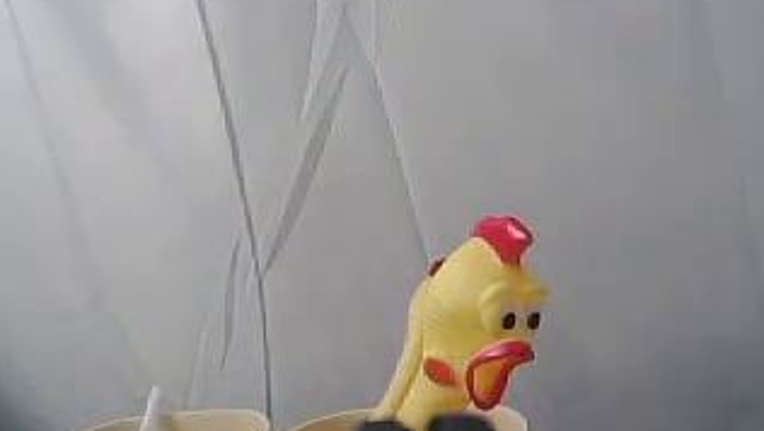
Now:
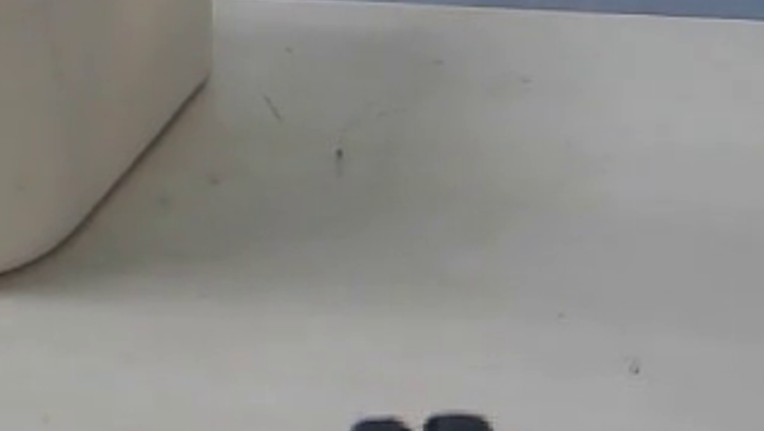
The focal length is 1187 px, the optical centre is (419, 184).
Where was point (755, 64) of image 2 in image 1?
out of view
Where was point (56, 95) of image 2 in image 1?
out of view
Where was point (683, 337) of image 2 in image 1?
out of view
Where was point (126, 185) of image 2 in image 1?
out of view
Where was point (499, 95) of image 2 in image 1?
out of view
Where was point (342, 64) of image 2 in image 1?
out of view
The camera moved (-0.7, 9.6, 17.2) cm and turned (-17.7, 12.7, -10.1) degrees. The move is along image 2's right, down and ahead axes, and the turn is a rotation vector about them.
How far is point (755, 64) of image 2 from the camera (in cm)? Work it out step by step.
Match in image 1: out of view, so can't triangulate
Depth by eye ≈ 63.9 cm
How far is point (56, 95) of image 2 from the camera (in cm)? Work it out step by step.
Match in image 1: out of view, so can't triangulate
Depth by eye ≈ 43.0 cm
